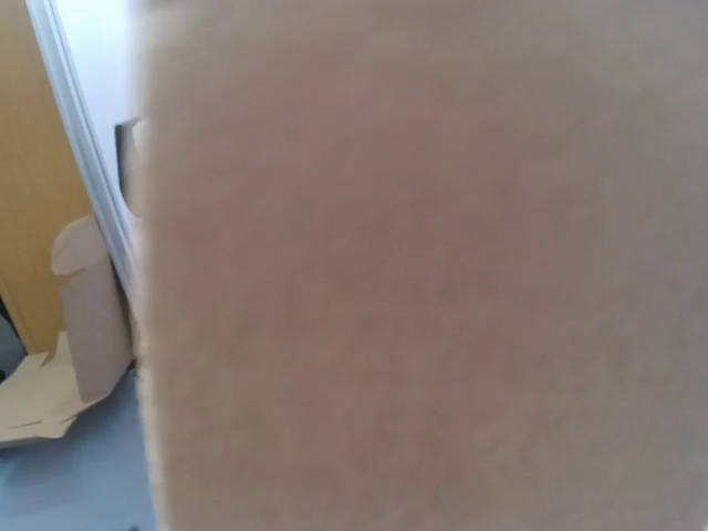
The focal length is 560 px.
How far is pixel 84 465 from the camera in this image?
67.8cm

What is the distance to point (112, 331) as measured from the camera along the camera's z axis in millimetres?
798

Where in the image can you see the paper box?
(420,277)

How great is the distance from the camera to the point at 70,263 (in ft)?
2.411

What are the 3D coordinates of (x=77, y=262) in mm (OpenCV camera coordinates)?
(-377, -4, 741)

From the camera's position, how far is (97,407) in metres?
0.809

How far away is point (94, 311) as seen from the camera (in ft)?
2.511

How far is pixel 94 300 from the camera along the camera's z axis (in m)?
0.765

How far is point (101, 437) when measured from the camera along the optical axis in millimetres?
731

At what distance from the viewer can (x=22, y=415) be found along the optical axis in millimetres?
798
